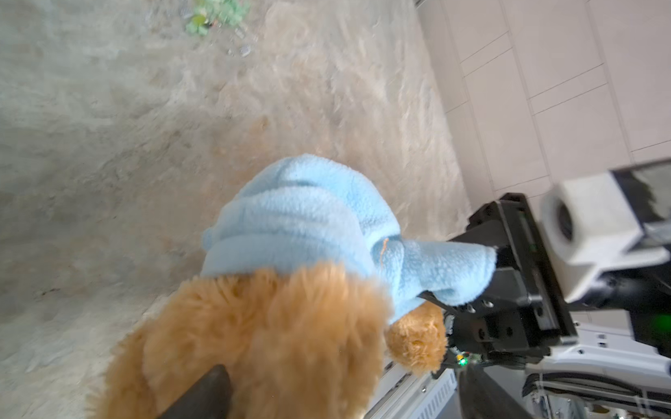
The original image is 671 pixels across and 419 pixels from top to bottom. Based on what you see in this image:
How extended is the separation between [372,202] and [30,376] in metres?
0.249

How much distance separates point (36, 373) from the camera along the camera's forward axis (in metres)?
0.182

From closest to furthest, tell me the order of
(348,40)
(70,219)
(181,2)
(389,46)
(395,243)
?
1. (395,243)
2. (70,219)
3. (181,2)
4. (348,40)
5. (389,46)

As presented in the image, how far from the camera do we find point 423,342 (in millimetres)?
244

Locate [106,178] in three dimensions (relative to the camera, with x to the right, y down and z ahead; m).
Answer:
(-0.189, -0.024, 0.232)

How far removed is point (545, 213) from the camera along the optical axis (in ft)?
0.463

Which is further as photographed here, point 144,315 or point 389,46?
point 389,46

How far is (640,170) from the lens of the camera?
11.4 centimetres

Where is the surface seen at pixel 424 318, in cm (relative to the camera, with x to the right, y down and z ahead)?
(8.2, 9.5, 24.4)

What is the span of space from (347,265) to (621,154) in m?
0.740

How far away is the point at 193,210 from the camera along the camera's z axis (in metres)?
0.269

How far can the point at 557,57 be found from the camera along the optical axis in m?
0.603

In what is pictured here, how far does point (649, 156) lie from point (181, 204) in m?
0.810

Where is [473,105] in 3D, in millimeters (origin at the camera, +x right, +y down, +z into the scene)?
(372, -257, 732)

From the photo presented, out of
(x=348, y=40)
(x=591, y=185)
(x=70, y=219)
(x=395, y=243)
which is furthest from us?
(x=348, y=40)

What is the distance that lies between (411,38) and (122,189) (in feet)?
2.265

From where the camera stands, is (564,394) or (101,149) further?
(564,394)

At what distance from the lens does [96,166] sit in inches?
9.05

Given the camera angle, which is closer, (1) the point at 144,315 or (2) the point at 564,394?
(1) the point at 144,315

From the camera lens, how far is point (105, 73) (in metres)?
0.250

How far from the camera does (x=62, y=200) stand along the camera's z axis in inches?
8.33

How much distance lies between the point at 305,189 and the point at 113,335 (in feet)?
0.667

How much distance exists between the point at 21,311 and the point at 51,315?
0.050ft
